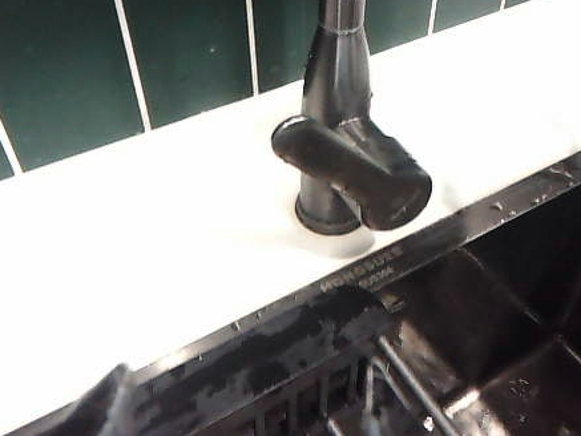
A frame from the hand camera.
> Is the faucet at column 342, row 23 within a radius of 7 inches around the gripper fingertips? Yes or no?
No.
